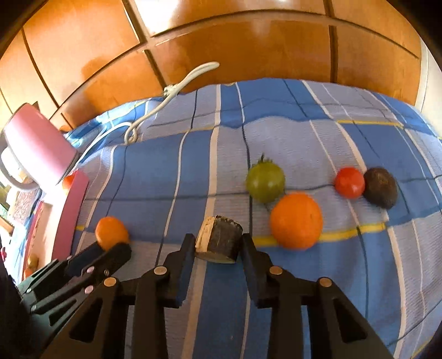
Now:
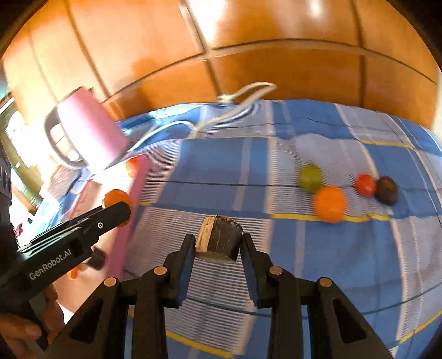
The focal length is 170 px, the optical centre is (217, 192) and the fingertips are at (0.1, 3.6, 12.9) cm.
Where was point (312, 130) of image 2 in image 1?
[273, 112]
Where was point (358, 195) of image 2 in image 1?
[340, 198]
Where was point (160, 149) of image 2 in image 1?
[98, 159]
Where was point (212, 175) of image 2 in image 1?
[144, 188]
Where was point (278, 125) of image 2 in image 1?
[228, 111]
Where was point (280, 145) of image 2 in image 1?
[229, 138]
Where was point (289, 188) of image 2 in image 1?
[239, 196]
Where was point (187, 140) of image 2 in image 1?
[121, 145]
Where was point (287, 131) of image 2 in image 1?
[240, 117]
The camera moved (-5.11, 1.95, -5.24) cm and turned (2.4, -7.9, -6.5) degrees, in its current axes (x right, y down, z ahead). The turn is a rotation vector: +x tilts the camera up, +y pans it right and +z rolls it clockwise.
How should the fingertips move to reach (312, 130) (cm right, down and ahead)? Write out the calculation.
Same point in image 1: (273, 112)
Lens distortion: too large to triangulate
Estimated depth: about 24.9 cm
Right of the camera: about 16.6 cm
Down from the camera: about -10.9 cm
Offset = (right, down, depth) - fingertips = (16.6, -10.9, 24.9) - (0.1, 3.6, 12.9) = (16.5, -14.5, 12.0) cm
Between the fingers? no
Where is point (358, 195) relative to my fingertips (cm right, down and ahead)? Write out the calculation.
Same point in image 1: (340, 198)
Lens distortion: too large to triangulate
Estimated depth: about 16.1 cm
Right of the camera: about 17.9 cm
Down from the camera: about 0.3 cm
Offset = (right, down, depth) - fingertips = (17.9, 0.3, 16.1) - (0.1, 3.6, 12.9) = (17.8, -3.3, 3.2) cm
Between the fingers? no
